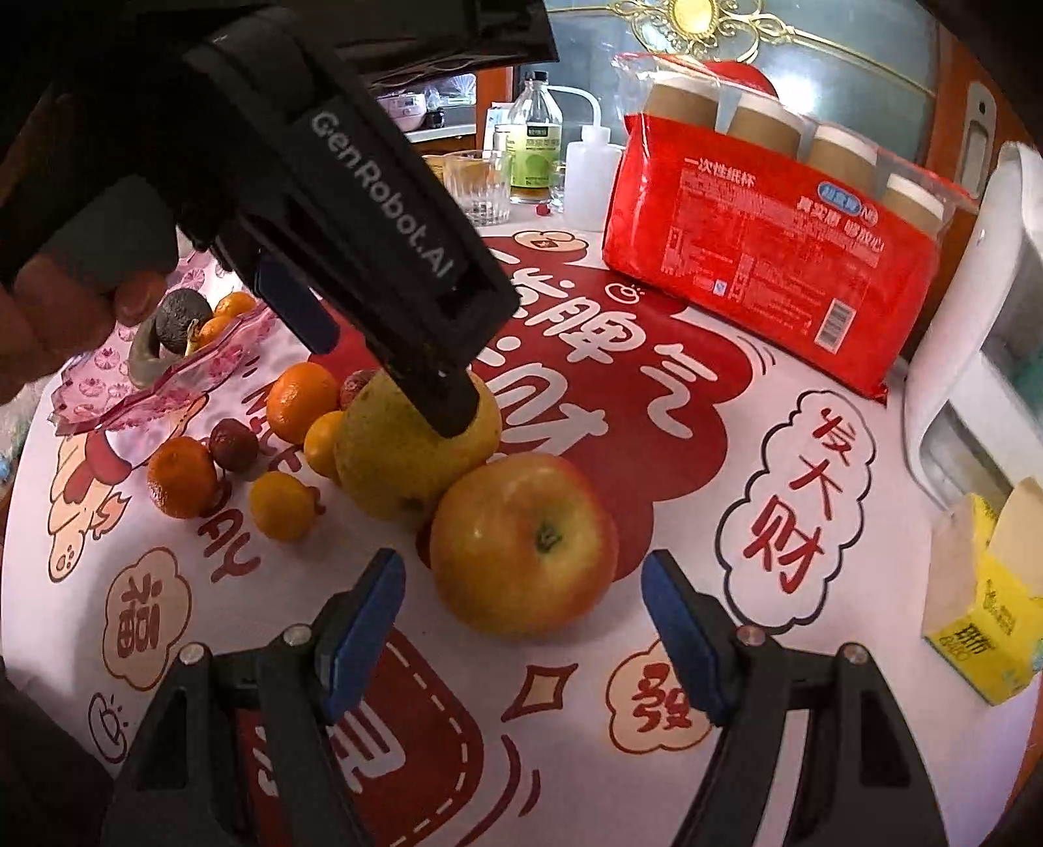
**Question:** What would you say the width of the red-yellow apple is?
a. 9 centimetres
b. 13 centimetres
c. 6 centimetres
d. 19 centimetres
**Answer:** c

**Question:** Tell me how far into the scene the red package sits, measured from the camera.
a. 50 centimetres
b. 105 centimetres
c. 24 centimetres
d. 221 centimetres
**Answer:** c

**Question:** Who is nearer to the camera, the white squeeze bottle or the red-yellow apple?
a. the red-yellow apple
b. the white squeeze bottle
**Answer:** a

